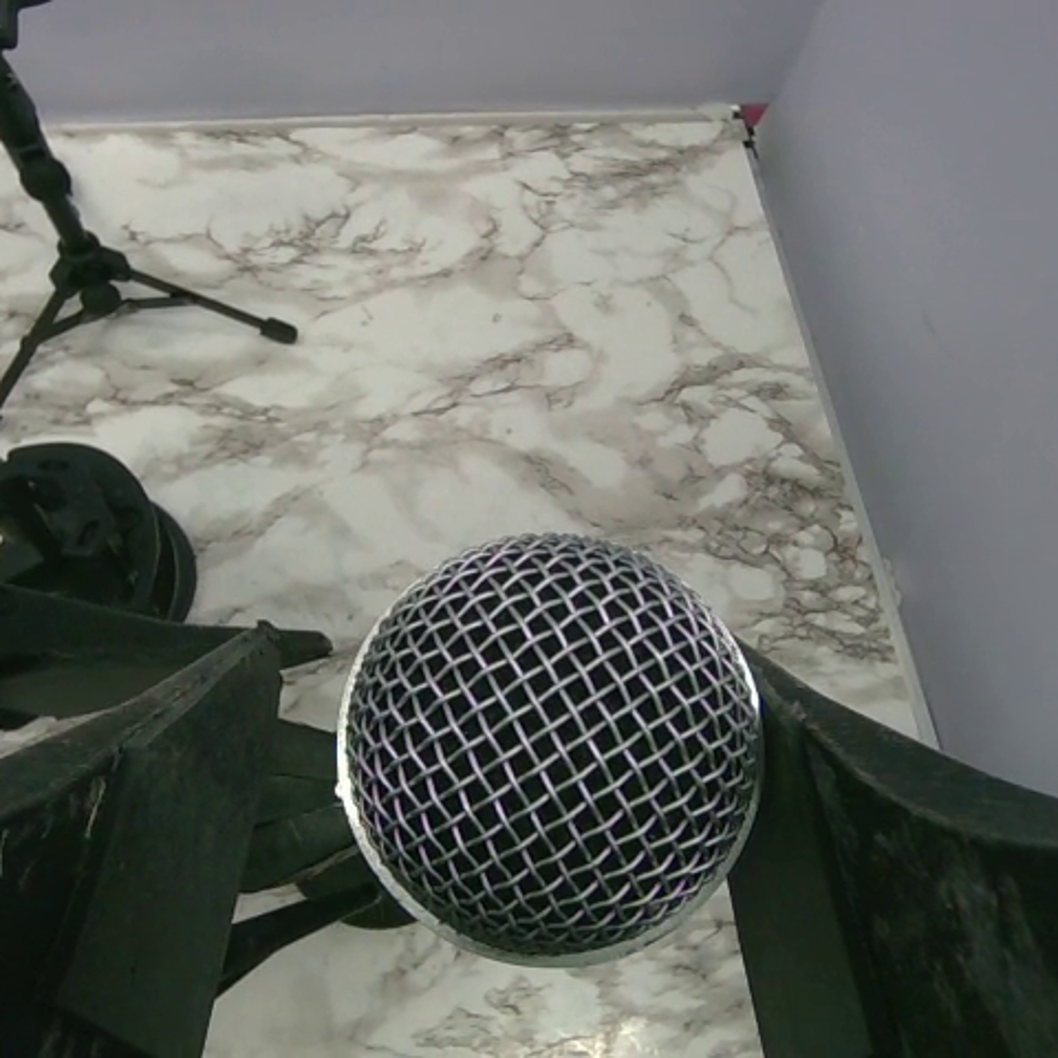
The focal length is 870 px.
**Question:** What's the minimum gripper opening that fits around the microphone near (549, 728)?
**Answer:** 54 mm.

